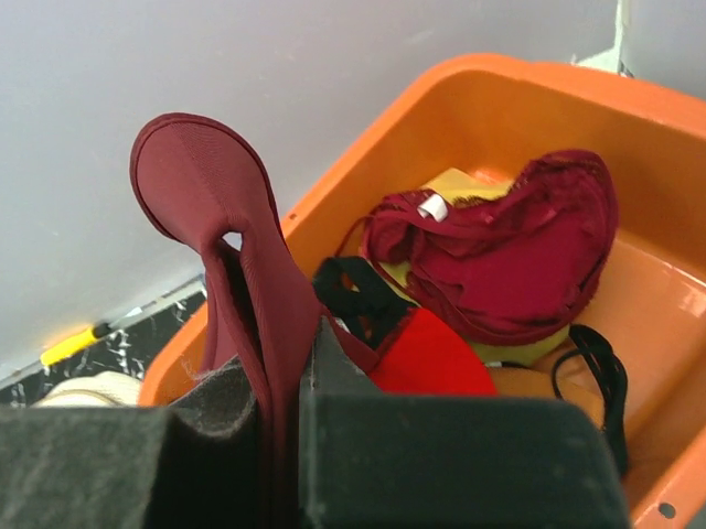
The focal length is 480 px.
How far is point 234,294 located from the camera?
0.291 feet

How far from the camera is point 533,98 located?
1.115 feet

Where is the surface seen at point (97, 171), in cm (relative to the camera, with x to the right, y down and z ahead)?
(-22.0, -8.0, 39.6)

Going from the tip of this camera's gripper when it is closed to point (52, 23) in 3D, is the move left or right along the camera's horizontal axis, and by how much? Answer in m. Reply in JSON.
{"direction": "left", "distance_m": 0.180}

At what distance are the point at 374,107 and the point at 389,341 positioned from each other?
0.22 metres

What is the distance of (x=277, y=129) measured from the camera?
1.379 feet

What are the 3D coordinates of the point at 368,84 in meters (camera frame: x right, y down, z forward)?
(0.013, -0.154, 0.412)

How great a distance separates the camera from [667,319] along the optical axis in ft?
1.08

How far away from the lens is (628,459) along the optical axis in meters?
0.28

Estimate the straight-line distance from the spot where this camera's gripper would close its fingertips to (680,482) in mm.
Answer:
184

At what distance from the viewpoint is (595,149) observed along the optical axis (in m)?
0.33

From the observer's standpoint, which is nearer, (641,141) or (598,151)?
(641,141)

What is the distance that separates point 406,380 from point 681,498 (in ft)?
0.47

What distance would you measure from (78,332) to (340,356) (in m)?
0.55

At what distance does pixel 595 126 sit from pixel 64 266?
1.589ft

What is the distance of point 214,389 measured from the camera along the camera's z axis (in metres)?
0.08

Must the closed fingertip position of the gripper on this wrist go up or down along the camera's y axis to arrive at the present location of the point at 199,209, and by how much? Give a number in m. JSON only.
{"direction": "up", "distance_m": 0.029}

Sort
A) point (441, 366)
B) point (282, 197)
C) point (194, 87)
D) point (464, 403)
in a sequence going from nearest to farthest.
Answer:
point (464, 403) → point (441, 366) → point (194, 87) → point (282, 197)

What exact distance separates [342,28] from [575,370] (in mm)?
292

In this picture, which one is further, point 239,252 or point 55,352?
point 55,352

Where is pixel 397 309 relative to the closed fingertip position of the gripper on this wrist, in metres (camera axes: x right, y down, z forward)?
(0.048, 0.012, 0.191)

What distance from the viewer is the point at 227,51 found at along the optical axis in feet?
1.16

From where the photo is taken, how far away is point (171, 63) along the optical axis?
13.61 inches

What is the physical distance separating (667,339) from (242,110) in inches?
13.95

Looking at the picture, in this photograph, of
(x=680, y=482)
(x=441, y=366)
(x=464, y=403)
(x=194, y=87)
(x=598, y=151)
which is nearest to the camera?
(x=464, y=403)

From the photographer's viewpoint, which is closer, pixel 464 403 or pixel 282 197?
pixel 464 403

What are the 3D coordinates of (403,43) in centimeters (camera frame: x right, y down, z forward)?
(4.0, -17.9, 39.1)
